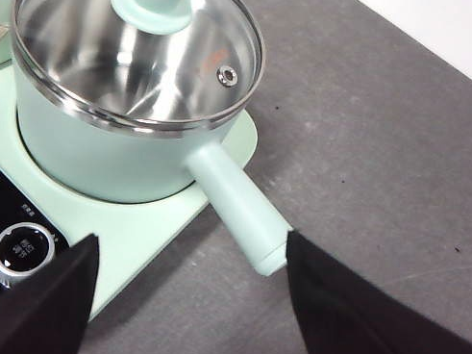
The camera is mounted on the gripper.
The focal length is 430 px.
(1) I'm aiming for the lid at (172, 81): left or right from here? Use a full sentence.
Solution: From the hand's current position, the lid at (172, 81) is to the left.
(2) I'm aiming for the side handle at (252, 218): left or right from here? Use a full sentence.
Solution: From the hand's current position, the side handle at (252, 218) is to the right.
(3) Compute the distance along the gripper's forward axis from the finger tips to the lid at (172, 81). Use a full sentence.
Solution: For the fingertips to be even with the lid at (172, 81), the arm must advance 151 millimetres.
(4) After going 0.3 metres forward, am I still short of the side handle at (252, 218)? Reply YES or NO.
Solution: NO
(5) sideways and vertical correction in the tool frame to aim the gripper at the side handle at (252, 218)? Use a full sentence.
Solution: Aligning the claw with the side handle at (252, 218) in gripper coordinates takes 33 millimetres right and 55 millimetres down.
